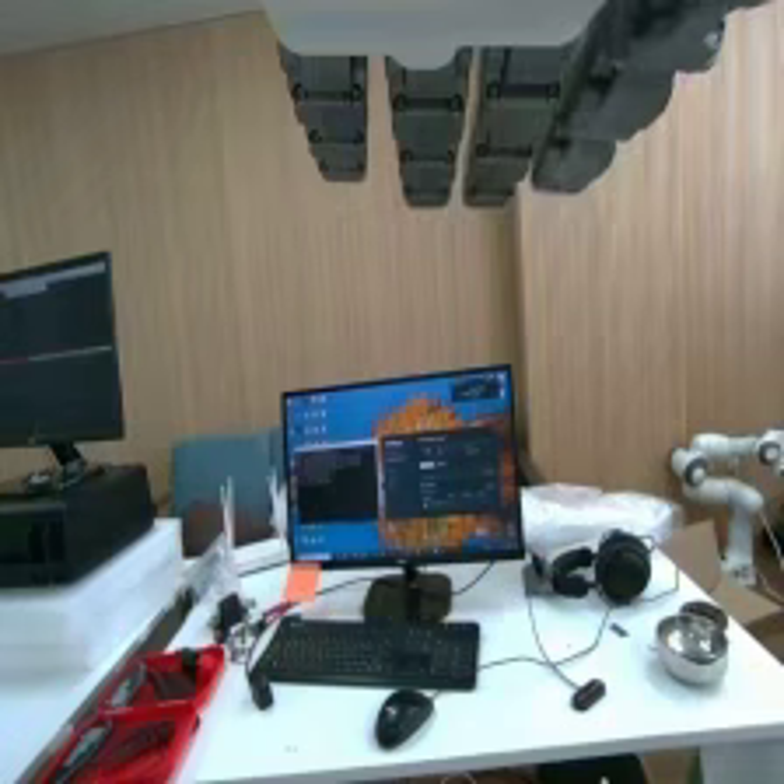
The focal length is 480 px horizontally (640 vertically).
Could you estimate how far the keyboard is from the camera?

95.4 centimetres

Could you estimate how far the lit monitor is from the camera?

110.5 centimetres

Could you estimate how far the mouse is from the camera?

77.2 centimetres

Could you estimate how far the white desk is from the camera?

79.2 centimetres

Could you estimate how far the metal bowl is from the camera?

80.2 centimetres

